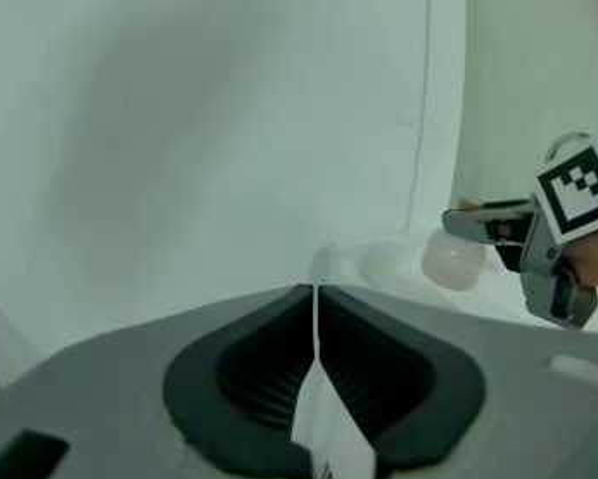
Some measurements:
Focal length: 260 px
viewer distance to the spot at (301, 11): 26.7 cm
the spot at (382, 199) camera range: 42.7 cm
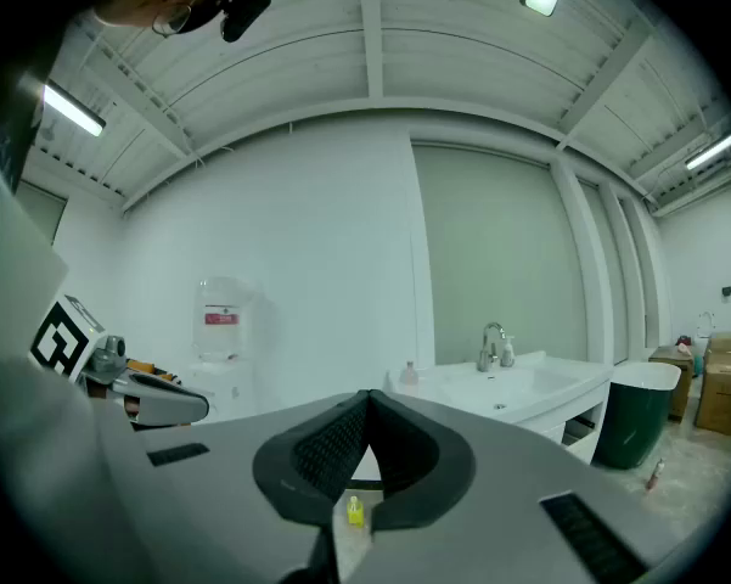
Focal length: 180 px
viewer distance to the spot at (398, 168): 109.7 cm
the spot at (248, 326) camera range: 101.8 cm
